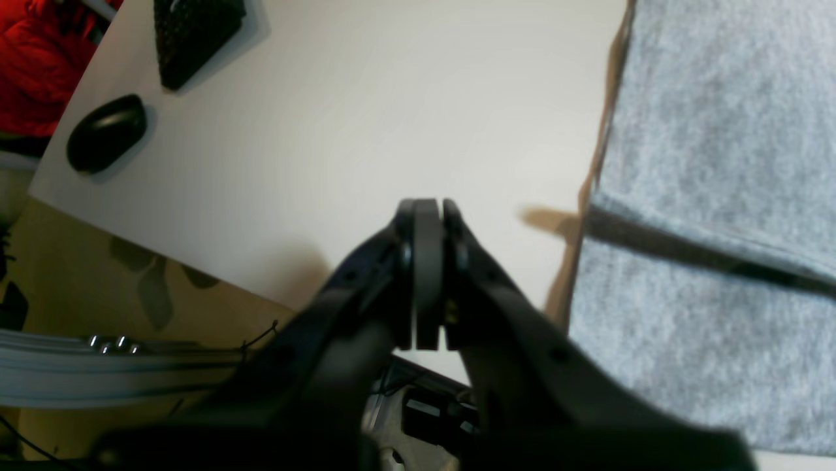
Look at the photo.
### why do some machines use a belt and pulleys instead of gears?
Belts run quietly, absorb shock and can carry power between shafts that are far apart.

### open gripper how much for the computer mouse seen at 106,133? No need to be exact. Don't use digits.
six centimetres

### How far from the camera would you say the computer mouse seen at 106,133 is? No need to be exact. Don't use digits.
forty-one centimetres

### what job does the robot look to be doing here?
folding a cloth

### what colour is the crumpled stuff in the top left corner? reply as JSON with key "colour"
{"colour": "red"}

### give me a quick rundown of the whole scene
A black gripper reaches in from the bottom over a white tabletop, with a grey cloth partly folded over on the right. A black computer mouse and another black object sit near the table's left side. Below the table edge there's a tan floor with some cables, and something red is in the top left corner.

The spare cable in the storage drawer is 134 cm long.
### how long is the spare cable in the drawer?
134 cm

